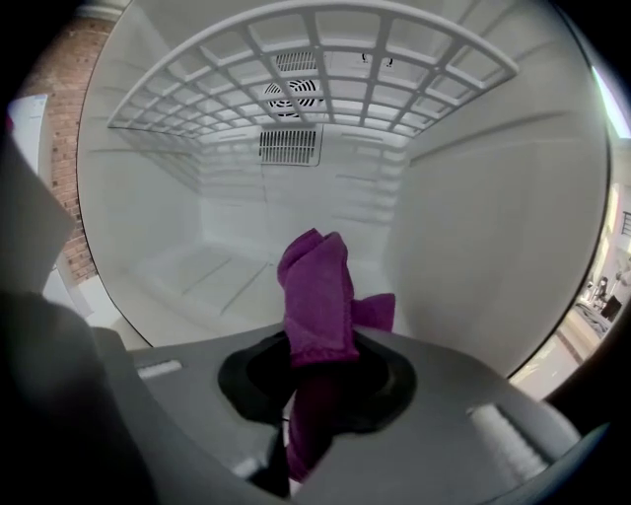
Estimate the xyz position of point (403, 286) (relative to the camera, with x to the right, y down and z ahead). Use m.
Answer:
(0.092, 0.039, 0.147)

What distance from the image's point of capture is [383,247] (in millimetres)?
214

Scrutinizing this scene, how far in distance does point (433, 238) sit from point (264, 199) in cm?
22.6

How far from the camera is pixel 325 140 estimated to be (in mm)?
178

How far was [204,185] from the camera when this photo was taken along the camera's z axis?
0.750 feet

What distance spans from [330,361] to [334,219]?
0.591 ft

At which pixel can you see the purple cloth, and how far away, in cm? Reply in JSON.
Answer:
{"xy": [317, 285], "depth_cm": 9.3}

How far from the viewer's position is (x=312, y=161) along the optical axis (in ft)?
0.627

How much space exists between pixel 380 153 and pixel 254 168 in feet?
0.607

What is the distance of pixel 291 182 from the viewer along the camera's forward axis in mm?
207

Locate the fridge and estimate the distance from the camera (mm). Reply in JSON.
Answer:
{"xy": [188, 237], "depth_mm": 226}

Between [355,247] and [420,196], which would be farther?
[355,247]

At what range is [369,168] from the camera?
0.591ft

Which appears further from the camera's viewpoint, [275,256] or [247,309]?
[275,256]

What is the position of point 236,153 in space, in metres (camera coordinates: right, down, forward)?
(-0.135, -0.159, 0.202)

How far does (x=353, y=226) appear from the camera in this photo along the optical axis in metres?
0.213

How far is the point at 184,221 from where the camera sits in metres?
0.213

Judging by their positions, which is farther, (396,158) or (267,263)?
(267,263)

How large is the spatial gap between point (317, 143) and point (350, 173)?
0.202 ft
